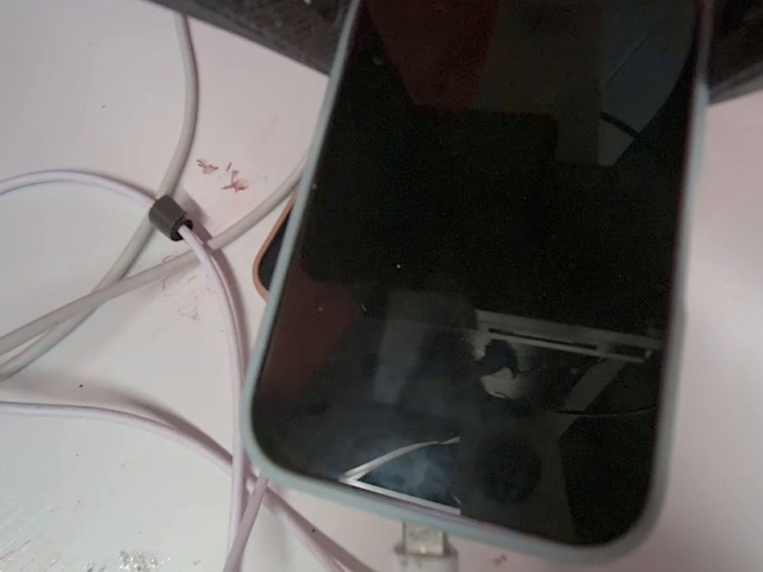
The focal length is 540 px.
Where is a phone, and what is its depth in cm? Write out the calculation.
Position in the image: (458, 390)
Edge pixels: (300, 189), (683, 238)
Size in pixels = sqrt((683 - 300)^2 + (238 - 189)^2) = 386 px
Actual size ≈ 7.2 cm
Depth = focal length * actual size / size in pixels = 540 * 7.2 / 386 = 10.1 cm
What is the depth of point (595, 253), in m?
0.096
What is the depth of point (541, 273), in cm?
9.6
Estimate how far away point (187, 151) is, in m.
0.248
